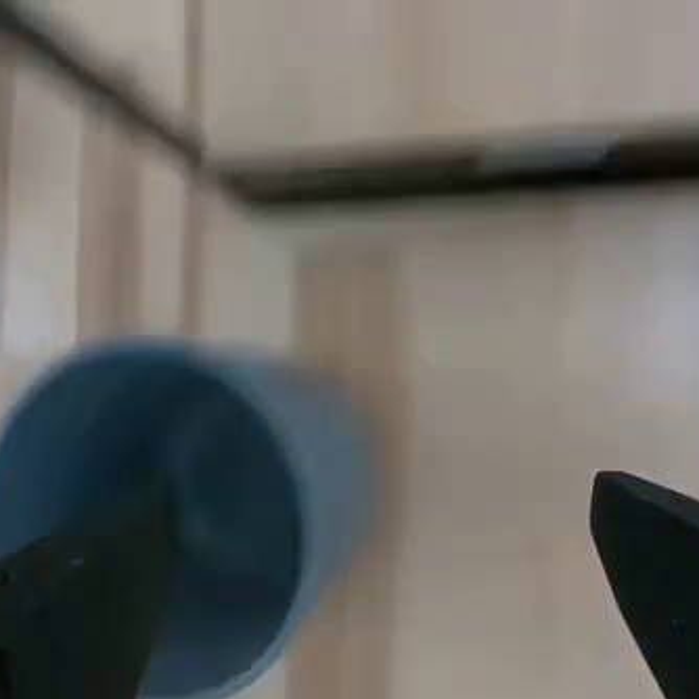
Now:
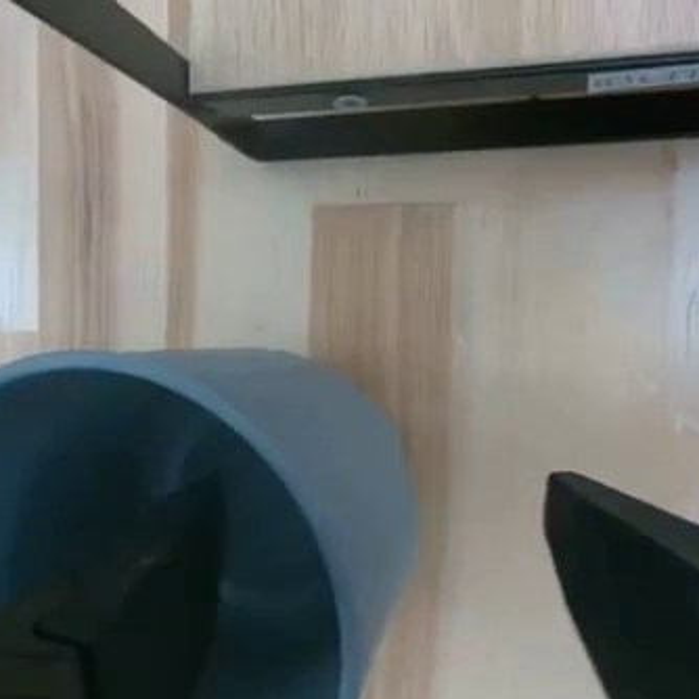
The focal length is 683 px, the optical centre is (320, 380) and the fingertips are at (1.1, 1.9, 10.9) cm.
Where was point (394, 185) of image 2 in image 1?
[356, 238]
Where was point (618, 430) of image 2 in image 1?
[533, 415]
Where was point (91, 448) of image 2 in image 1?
[126, 427]
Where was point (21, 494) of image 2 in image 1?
[77, 460]
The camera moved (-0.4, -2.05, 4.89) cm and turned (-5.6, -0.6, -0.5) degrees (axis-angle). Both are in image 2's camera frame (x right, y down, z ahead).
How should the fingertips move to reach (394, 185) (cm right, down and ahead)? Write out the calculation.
Match in image 1: (356, 238)
Lens distortion: small
With the camera's turn undone = (356, 238) rotated by (5.6, 0.6, 0.5) degrees = (366, 167)
Shift in x = 366 - 394 = -28 px
Pixels from centre = 366 - 320 = 46 px
Depth = (focal length · move right - pixels from centre · move ahead) / shift = (683 · (-0.4) - 46 · 4.89) / (-28) = (-273.2 - 224.94) / (-28) = -498.14 / (-28) = 17.8 cm
Right of the camera = (x - centre x) · depth / focal length = (394 - 320) · 17.8 / 683 = 1.9 cm
Down from the camera = (y - centre y) · depth / focal length = (185 - 380) · 17.8 / 683 = -5.1 cm
Offset = (right, down, depth) - fingertips = (1.9, -5.1, 17.8) - (1.1, 1.9, 10.9) = (0.8, -7.0, 6.9) cm
Would closing now pinch that exact spot? no
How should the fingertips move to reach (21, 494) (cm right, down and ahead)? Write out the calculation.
Match in image 1: (77, 460)
Lens distortion: small
With the camera's turn undone = (77, 460) rotated by (5.6, 0.6, 0.5) degrees = (86, 391)
Shift in y = 391 - 494 = -103 px
Pixels from centre = 391 - 380 = 11 px
Depth = (focal length · move down - pixels from centre · move ahead) / shift = (683 · (-2.05) - 11 · 4.89) / (-103) = (-1400.15 - 53.79) / (-103) = -1453.94 / (-103) = 14.1 cm
Right of the camera = (x - centre x) · depth / focal length = (21 - 320) · 14.1 / 683 = -6.2 cm
Down from the camera = (y - centre y) · depth / focal length = (494 - 380) · 14.1 / 683 = 2.4 cm
Offset = (right, down, depth) - fingertips = (-6.2, 2.4, 14.1) - (1.1, 1.9, 10.9) = (-7.3, 0.5, 3.2) cm
Would closing now pinch that exact spot? no
